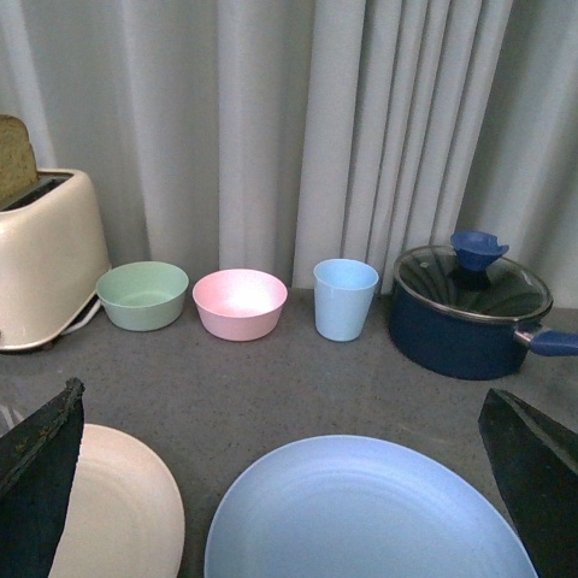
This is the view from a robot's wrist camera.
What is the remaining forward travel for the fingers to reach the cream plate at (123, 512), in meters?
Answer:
0.159m
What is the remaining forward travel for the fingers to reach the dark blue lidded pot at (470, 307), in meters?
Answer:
0.340m
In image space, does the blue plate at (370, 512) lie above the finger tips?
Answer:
no
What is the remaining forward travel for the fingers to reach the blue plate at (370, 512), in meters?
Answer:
0.167m
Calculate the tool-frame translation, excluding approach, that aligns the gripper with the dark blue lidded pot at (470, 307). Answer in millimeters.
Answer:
226mm right / 185mm down
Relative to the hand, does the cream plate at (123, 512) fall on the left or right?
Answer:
left
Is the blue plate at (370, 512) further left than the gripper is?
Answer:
no
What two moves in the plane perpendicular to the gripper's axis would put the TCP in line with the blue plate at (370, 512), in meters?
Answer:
0.096m right / 0.271m down
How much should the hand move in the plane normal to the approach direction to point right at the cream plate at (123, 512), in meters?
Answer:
0.098m left / 0.261m down
